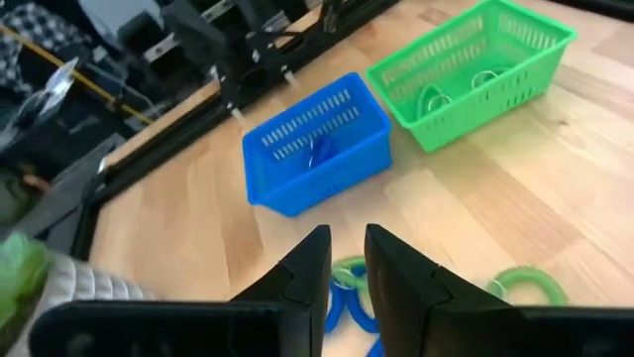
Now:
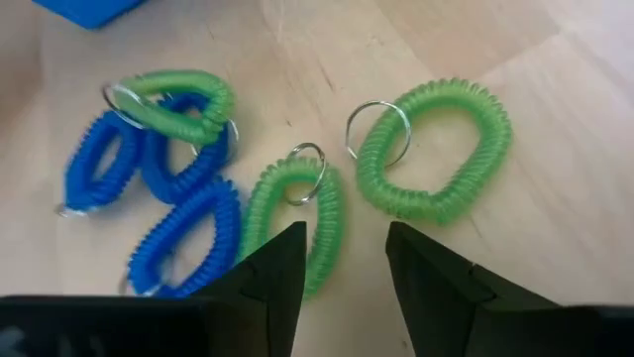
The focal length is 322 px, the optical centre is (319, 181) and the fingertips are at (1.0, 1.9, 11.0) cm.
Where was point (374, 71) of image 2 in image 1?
[478, 255]
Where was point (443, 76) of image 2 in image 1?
[521, 262]
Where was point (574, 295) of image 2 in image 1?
out of view
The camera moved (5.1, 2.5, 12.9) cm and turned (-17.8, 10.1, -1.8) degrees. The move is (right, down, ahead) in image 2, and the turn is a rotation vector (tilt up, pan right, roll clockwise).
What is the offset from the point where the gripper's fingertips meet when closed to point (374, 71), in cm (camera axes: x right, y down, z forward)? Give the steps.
Match in image 1: (478, 255)
Lens distortion: small
Without the rotation = (478, 255) rotated by (17.8, -10.1, 1.8) degrees = (409, 156)
Disparity in y = 156 − 71 = 85 px
Pixels from centre = 156 − 181 = -25 px
Depth = (focal length × move down − pixels from centre × move ahead) / disparity = (322 × 2.5 − (-25) × 12.9) / 85 = (805 − (-322.5)) / 85 = 1127.5 / 85 = 13.3 cm
Right of the camera = (x − centre x) × depth / focal length = (374 − 319) × 13.3 / 322 = 2.3 cm
Down from the camera = (y − centre y) × depth / focal length = (71 − 181) × 13.3 / 322 = -4.5 cm
Offset = (right, down, depth) − fingertips = (2.3, -4.5, 13.3) − (1.0, 1.9, 11.0) = (1.3, -6.4, 2.3) cm
Between the fingers? no
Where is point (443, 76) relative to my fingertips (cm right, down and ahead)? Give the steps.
Match in image 1: (521, 262)
Lens distortion: small
Without the rotation = (521, 262) rotated by (17.8, -10.1, 1.8) degrees = (444, 162)
Disparity in y = 162 − 76 = 86 px
Pixels from centre = 162 − 181 = -19 px
Depth = (focal length × move down − pixels from centre × move ahead) / disparity = (322 × 2.5 − (-19) × 12.9) / 86 = (805 − (-245.1)) / 86 = 1050.1 / 86 = 12.2 cm
Right of the camera = (x − centre x) × depth / focal length = (443 − 319) × 12.2 / 322 = 4.7 cm
Down from the camera = (y − centre y) × depth / focal length = (76 − 181) × 12.2 / 322 = -4.0 cm
Offset = (right, down, depth) − fingertips = (4.7, -4.0, 12.2) − (1.0, 1.9, 11.0) = (3.7, -5.9, 1.2) cm
Between the fingers? no
